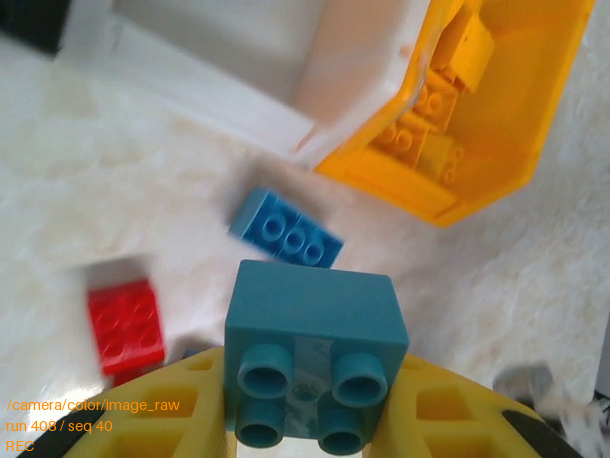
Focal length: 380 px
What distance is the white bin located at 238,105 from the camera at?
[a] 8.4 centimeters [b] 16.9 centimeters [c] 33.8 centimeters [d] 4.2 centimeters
b
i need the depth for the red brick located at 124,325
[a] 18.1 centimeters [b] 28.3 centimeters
a
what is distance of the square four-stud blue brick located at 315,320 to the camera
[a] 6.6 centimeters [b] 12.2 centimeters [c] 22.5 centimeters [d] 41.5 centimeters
a
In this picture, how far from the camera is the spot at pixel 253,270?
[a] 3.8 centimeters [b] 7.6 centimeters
b
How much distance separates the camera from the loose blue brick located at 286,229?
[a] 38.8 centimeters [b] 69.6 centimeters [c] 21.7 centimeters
c
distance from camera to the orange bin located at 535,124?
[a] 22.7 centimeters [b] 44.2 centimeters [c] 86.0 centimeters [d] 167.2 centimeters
a
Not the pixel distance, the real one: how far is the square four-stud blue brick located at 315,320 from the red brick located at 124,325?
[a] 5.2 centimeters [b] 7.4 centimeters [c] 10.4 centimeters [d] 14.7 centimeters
d
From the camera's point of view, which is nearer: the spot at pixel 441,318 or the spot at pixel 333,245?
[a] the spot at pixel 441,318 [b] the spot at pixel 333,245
b
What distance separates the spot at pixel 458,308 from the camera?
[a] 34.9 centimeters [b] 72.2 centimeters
a
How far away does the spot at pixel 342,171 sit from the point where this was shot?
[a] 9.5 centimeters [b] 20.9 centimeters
b
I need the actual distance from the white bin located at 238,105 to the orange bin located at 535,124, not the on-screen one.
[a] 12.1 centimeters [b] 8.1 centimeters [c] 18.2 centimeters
c
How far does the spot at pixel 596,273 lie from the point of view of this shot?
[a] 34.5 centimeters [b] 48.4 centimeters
b
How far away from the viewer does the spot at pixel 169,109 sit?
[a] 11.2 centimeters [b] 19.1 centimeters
b
